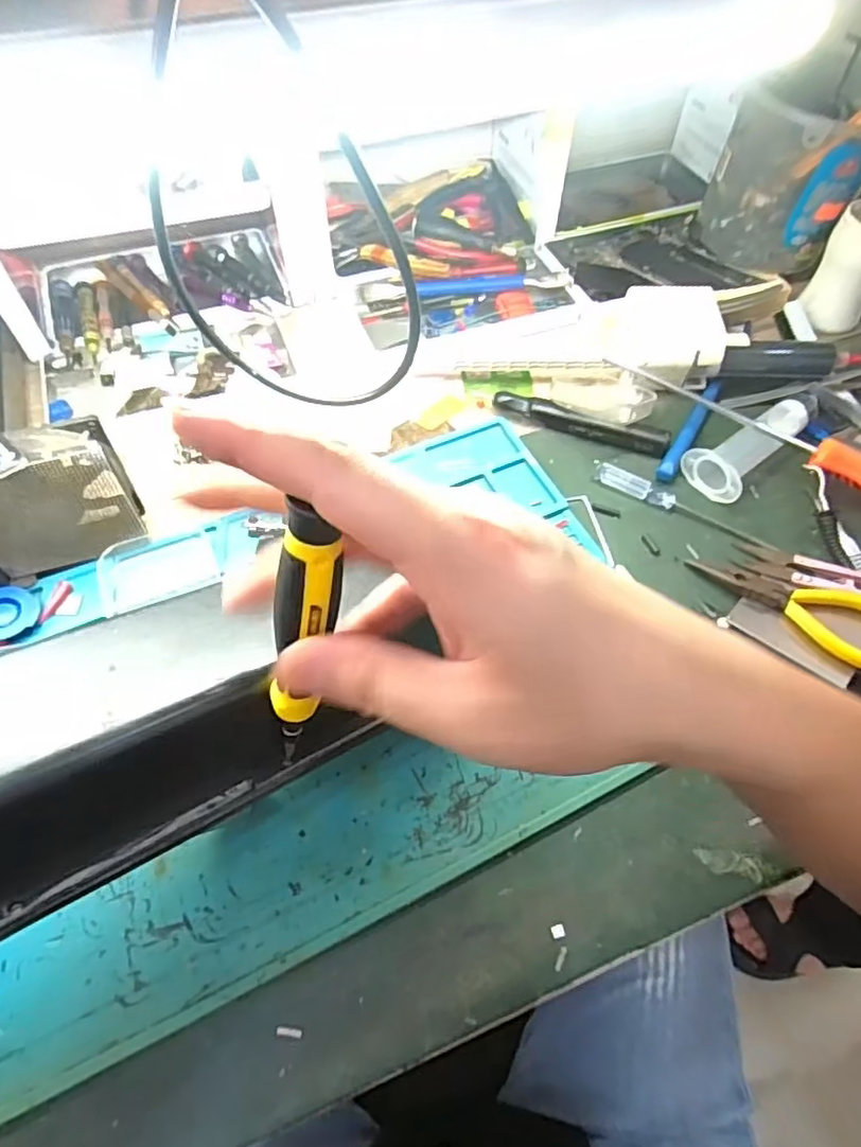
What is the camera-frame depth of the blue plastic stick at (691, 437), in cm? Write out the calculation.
Edges: (718, 380), (661, 482)
Physical span parallel to the image plane ≈ 8.3 cm
Apparent span = √((718 - 661)² + (482 - 380)²) = 117 px
Focal length ≈ 630 px
Distance from the camera = focal length · physical span / apparent span = 630 · 8.3 / 117 = 44.7 cm
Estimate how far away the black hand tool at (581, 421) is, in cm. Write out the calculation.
Edges: (493, 400), (669, 448)
Physical span parallel to the image plane ≈ 12.8 cm
Apparent span = √((669 - 493)² + (448 - 400)²) = 182 px
Distance from the camera = focal length · physical span / apparent span = 630 · 12.8 / 182 = 44.3 cm
